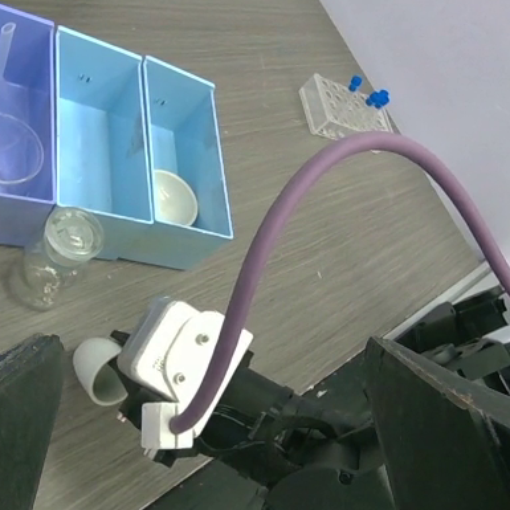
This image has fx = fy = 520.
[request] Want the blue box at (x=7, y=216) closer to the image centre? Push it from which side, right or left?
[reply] left
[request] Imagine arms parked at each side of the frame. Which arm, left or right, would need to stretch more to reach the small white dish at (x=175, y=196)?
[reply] right
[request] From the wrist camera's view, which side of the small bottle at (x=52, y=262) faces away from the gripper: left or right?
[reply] left
